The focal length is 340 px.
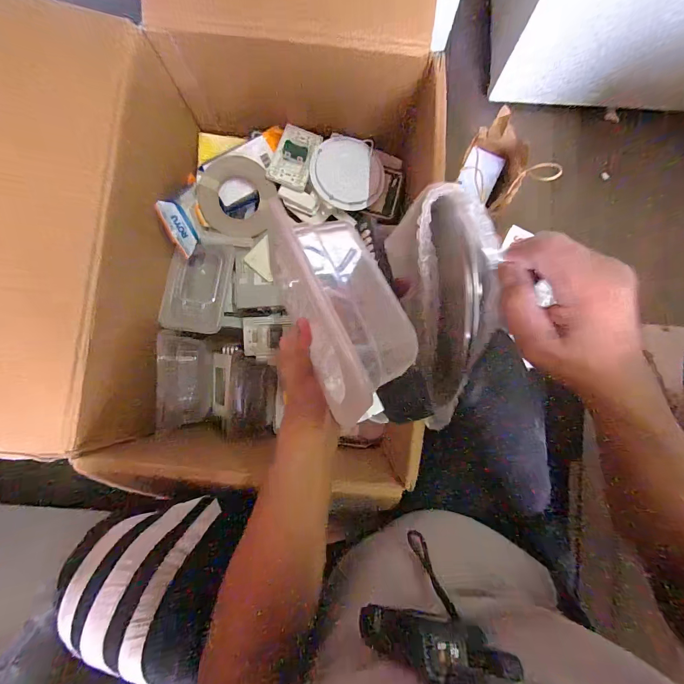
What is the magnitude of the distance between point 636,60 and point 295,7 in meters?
0.785

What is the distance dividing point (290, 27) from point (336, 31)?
73 mm

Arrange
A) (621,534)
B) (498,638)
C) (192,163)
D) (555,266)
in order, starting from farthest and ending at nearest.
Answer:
(192,163)
(621,534)
(498,638)
(555,266)

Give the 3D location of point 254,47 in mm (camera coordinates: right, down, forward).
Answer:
(-140, -470, 547)

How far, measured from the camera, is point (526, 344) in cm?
24.1

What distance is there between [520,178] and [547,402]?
0.428 meters

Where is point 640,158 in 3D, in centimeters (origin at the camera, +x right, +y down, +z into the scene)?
(71.8, -44.3, 82.3)

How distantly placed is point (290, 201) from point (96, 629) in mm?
603

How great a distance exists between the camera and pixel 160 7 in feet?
1.527

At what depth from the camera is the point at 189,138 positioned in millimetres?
602

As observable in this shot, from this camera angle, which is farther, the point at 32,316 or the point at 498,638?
the point at 32,316

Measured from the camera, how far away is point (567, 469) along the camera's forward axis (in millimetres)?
320

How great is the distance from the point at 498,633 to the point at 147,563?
0.295m

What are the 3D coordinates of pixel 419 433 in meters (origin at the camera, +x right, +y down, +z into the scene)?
(0.093, 0.110, 0.412)

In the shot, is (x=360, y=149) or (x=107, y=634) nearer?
(x=107, y=634)

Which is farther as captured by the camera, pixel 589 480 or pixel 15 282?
pixel 15 282

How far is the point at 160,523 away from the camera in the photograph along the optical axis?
34.4 centimetres

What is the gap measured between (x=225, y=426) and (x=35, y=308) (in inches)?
13.50

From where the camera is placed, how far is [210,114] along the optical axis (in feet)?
1.956

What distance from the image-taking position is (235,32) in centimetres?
52.2

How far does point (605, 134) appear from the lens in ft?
2.792

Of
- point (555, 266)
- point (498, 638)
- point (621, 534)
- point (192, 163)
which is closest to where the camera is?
point (555, 266)

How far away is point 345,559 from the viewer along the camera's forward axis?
362 millimetres
